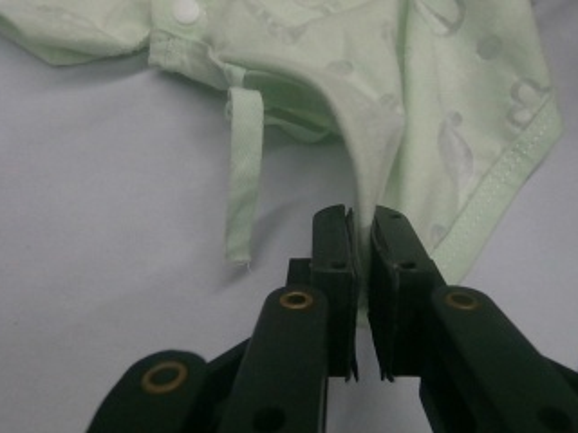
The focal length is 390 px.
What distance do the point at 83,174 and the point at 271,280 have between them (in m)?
0.060

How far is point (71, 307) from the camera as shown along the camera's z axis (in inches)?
3.84

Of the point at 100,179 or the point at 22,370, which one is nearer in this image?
the point at 22,370

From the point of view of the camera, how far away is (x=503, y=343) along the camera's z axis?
0.054 metres

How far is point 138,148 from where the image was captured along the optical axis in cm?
11.7

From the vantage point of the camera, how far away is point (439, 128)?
0.114 meters

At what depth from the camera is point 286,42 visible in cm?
11.3

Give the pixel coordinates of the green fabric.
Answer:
(376, 172)

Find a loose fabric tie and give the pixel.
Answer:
(242, 172)

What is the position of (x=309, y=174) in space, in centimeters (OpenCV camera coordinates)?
(0.6, -1.2, 10.8)

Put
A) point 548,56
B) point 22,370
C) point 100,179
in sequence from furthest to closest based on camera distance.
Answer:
1. point 548,56
2. point 100,179
3. point 22,370

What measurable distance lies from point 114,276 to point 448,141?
10.0cm

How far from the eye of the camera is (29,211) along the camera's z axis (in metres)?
0.106

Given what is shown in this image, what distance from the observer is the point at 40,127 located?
0.382ft

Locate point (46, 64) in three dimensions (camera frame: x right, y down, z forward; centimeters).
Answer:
(-7.5, -4.7, 12.6)

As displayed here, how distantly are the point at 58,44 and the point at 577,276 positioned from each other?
0.580ft

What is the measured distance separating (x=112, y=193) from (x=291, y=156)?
5.0 centimetres

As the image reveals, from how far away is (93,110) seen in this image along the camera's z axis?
0.396 feet

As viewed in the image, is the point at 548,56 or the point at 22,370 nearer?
the point at 22,370
